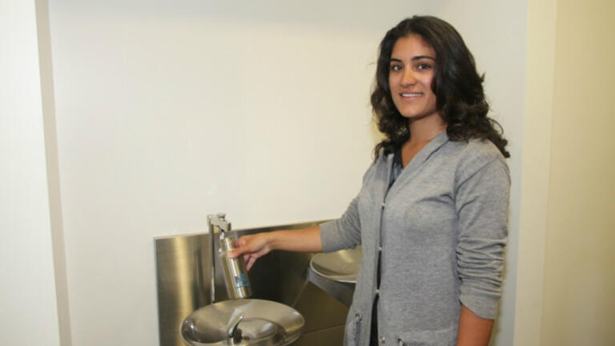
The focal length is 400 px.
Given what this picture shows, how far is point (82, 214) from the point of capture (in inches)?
53.8

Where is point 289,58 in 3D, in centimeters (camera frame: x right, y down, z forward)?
(-7, -45, 159)

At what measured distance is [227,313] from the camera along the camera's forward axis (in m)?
1.28

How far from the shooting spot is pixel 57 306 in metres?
1.17

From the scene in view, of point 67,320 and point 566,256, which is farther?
point 566,256

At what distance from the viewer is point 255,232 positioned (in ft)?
5.11

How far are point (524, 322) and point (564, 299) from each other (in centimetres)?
42

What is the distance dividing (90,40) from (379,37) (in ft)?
3.61

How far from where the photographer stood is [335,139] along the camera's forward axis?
169 cm

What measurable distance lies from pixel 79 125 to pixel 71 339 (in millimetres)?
726

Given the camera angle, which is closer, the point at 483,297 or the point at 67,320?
the point at 483,297

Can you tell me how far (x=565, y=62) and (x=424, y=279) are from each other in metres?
1.22

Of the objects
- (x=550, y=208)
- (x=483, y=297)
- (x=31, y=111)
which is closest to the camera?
(x=483, y=297)

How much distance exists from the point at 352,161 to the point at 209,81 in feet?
2.21

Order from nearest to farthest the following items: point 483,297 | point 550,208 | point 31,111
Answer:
point 483,297 → point 31,111 → point 550,208

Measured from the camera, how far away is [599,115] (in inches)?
67.6

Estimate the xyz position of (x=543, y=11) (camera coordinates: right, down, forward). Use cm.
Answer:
(77, -53, 133)

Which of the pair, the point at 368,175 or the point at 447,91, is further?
the point at 368,175

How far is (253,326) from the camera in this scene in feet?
4.08

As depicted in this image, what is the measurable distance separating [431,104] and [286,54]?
0.77 meters

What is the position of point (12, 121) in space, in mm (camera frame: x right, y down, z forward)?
(-785, -137, 1076)

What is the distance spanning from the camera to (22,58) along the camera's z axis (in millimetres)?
1079

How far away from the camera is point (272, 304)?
130 cm
